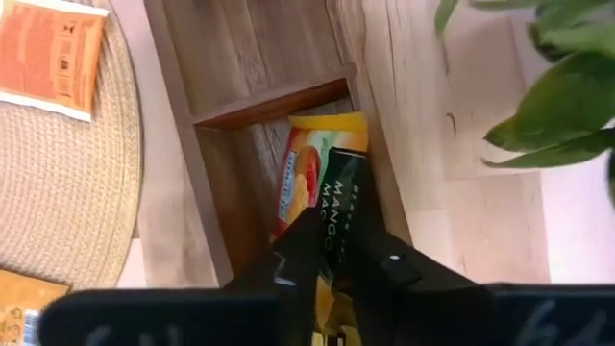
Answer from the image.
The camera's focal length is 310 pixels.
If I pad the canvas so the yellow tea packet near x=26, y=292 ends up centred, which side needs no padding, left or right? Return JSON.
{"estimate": "right"}
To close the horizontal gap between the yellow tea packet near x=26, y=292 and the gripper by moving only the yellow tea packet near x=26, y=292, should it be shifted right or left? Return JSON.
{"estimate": "right"}
